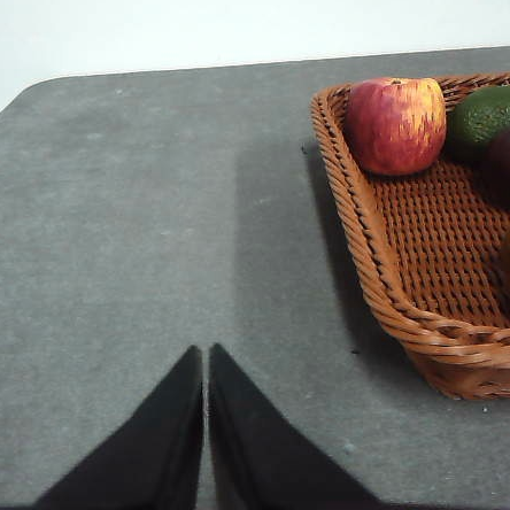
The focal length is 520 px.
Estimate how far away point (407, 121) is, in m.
0.35
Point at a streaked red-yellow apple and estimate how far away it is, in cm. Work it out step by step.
Pixel: (395, 114)
Endpoints: (394, 77), (394, 175)
Span in pixels = 175 - 77 = 98 px
Actual span ≈ 6.8 cm
Depth = focal length * actual span / span in pixels = 520 * 6.8 / 98 = 36.1 cm
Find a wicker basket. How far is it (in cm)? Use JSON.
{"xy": [425, 231], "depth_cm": 33.5}
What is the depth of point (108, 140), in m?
0.53
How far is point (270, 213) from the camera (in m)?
0.39
